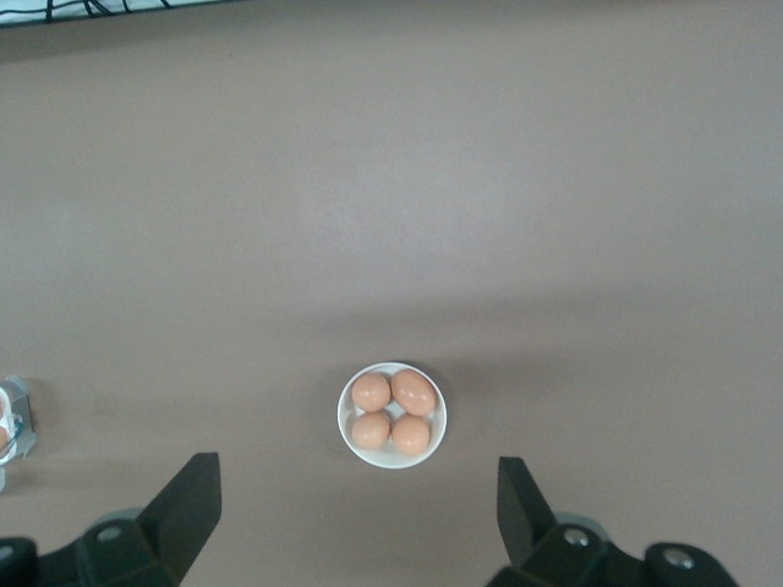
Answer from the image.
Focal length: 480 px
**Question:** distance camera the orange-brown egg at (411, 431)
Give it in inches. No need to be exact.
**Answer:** Approx. 20 in.

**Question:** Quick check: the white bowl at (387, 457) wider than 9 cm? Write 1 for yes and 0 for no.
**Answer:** 1

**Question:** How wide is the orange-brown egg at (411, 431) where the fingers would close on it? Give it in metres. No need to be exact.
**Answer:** Approx. 0.04 m.

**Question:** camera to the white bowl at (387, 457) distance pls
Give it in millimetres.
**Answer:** Approx. 529 mm.

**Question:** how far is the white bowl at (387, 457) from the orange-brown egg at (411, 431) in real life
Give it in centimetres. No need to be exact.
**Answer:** Approx. 4 cm.

